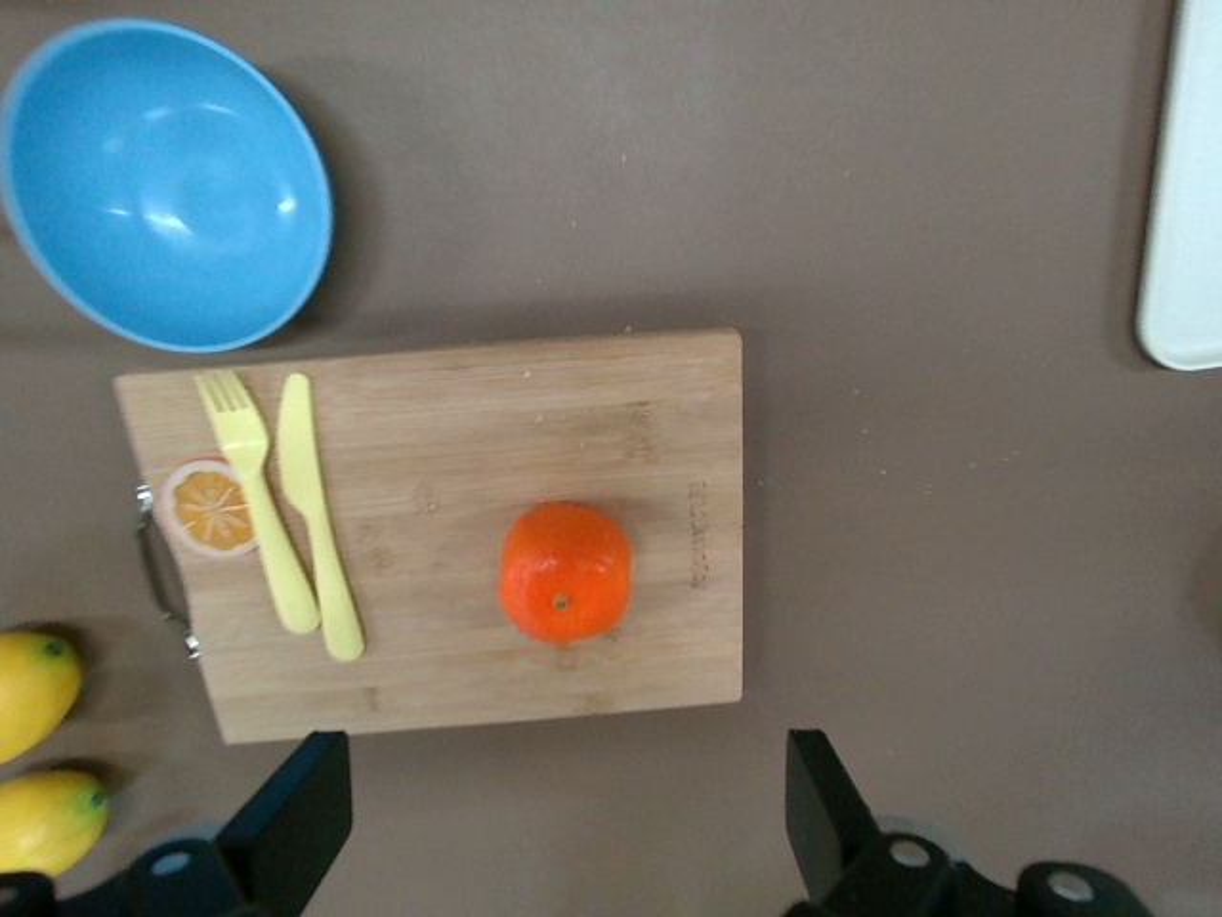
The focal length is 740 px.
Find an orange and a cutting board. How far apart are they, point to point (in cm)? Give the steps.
Orange: pixel (566, 558), depth ≈ 37.2 cm
Cutting board: pixel (443, 444), depth ≈ 40.4 cm
Offset across the image ≈ 9.0 cm
Depth offset = 40.4 − 37.2 = 3.2 cm
Total distance = √(offset across the image² + depth offset²) = √(9.0² + 3.2²) = 9.6 cm
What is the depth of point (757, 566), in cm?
45.6
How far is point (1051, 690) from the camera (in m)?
0.50
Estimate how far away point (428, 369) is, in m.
0.39
